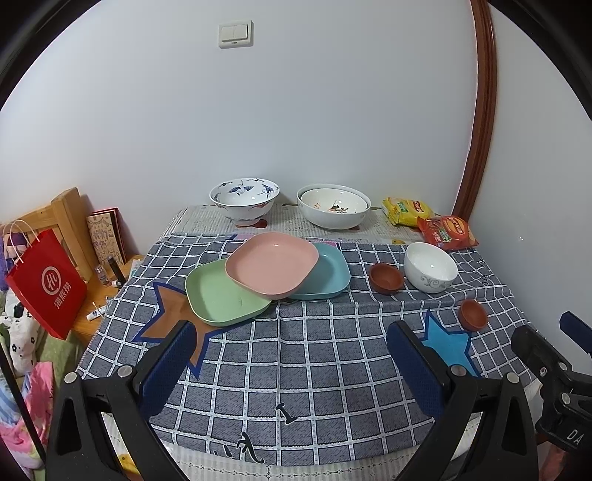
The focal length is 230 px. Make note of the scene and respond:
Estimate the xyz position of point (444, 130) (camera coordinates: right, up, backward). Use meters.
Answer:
(0.499, 0.416, -0.538)

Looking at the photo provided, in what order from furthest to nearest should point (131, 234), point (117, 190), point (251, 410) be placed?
point (131, 234)
point (117, 190)
point (251, 410)

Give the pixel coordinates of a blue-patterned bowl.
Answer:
[244,199]

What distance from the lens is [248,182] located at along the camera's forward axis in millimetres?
620

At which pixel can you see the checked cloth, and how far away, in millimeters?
(315, 355), 304 millimeters

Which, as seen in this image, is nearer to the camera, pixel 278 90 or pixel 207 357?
pixel 207 357

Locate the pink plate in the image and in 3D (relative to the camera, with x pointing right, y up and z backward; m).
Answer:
(272, 265), at (-0.037, -0.014, -0.405)

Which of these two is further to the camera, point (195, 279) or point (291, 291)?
point (195, 279)

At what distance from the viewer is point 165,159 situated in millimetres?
566

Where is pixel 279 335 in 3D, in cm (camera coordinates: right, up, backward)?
(-2.0, -11.4, -31.9)

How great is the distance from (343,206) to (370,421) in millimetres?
549

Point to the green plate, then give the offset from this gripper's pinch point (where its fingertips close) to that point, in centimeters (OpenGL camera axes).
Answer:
(221, 296), offset (-12.3, -3.3, -24.9)

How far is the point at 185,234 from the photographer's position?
0.520 m

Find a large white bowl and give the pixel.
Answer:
[333,207]

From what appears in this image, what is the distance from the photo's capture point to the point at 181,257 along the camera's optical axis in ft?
1.481

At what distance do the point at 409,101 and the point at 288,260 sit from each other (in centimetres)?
59.4

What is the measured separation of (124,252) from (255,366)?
73.0 cm

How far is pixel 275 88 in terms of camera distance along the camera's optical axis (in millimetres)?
480

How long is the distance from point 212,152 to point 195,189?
12.9 cm

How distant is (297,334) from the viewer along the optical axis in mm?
331

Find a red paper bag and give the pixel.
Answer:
(46,283)

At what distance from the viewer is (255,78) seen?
0.458 m

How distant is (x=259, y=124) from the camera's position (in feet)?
1.770
